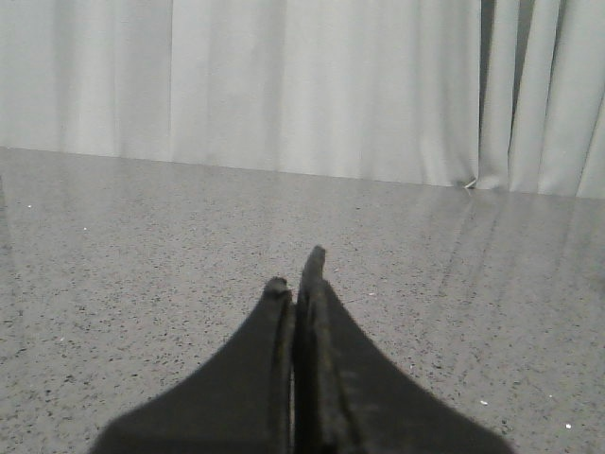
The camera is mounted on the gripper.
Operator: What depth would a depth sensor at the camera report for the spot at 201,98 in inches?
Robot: 29.9
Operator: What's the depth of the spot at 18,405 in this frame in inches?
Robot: 9.2
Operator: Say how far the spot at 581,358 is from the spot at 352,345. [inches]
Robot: 12.1
